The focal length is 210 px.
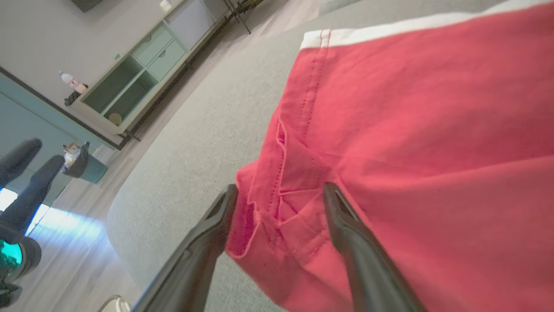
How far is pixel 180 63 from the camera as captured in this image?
2021mm

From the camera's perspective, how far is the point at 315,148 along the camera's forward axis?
0.108 m

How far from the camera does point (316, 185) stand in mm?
104

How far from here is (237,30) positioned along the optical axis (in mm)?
2202

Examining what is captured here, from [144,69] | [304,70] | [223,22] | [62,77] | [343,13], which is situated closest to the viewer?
[304,70]

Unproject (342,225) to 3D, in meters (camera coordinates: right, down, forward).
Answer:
(0.023, 0.019, 0.076)

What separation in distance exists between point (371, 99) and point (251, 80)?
0.246m

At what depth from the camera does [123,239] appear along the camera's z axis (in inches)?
11.82

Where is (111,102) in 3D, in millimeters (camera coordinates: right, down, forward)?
(-1328, -566, 1667)

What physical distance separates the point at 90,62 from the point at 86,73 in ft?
0.302

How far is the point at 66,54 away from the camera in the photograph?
155.2 centimetres

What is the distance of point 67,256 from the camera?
138.2 cm

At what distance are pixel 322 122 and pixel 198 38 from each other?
8.345ft

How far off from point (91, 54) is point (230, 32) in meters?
1.341

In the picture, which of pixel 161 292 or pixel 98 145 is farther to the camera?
pixel 98 145

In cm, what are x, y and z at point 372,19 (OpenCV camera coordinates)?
(10.3, -16.8, 22.8)

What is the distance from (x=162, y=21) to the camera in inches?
72.46

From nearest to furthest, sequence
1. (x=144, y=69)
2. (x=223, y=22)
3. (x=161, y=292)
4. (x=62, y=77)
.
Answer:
(x=161, y=292) < (x=62, y=77) < (x=144, y=69) < (x=223, y=22)

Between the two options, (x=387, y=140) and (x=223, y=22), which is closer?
(x=387, y=140)

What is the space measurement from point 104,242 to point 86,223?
0.493 metres

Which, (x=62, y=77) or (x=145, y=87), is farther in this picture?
(x=145, y=87)

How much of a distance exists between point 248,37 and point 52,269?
7.717ft

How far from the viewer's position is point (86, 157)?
5.633 feet
